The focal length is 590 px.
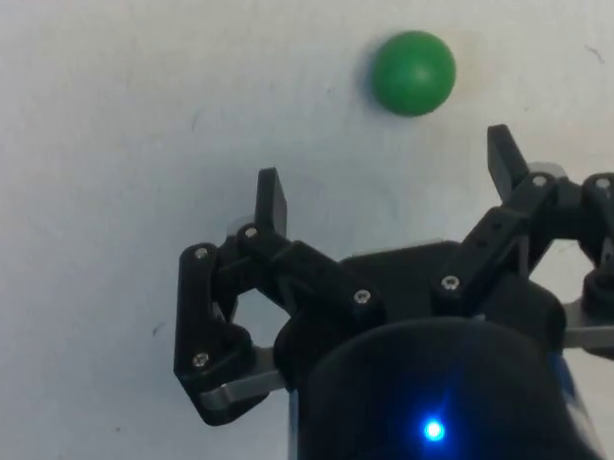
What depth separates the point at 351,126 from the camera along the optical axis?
356 millimetres

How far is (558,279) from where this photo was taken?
0.414m

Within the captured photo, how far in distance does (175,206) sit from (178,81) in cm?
8.5

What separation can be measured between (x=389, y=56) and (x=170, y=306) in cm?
24.5

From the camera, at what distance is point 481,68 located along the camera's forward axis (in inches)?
13.23

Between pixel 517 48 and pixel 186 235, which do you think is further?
pixel 186 235

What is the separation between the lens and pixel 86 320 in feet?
1.472

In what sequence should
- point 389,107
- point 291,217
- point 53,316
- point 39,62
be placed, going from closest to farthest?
point 389,107, point 39,62, point 291,217, point 53,316

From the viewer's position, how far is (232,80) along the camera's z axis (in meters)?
0.343

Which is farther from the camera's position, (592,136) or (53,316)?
(53,316)

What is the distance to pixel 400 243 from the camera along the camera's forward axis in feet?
1.319

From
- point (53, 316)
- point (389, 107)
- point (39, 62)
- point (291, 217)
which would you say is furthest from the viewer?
point (53, 316)

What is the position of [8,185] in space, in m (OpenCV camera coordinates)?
(-0.190, -0.029, 0.384)

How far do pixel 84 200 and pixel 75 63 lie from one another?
0.298ft

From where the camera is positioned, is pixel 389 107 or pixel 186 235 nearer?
pixel 389 107

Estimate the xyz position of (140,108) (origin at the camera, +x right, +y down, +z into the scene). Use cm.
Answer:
(-9.8, -7.1, 35.3)

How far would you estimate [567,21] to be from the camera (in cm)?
32.1

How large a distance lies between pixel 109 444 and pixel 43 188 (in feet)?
0.862

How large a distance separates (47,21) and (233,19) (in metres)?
0.100

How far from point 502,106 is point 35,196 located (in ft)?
0.969

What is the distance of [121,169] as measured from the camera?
14.81 inches

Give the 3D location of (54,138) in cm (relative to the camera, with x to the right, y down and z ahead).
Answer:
(-15.3, -5.6, 36.5)

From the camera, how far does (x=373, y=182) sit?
0.377m
